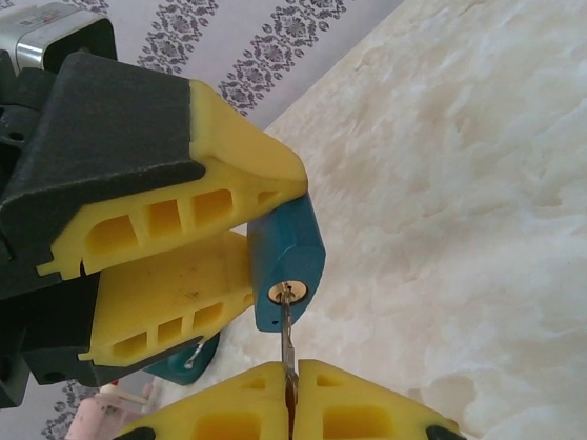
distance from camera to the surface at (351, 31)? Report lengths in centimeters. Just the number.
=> 54.6
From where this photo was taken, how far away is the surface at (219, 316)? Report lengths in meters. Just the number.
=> 0.134
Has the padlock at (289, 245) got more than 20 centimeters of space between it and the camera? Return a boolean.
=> false
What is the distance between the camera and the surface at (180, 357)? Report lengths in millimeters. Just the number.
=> 425
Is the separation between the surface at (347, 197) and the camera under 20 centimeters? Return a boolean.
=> false
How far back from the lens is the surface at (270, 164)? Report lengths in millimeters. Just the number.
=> 105
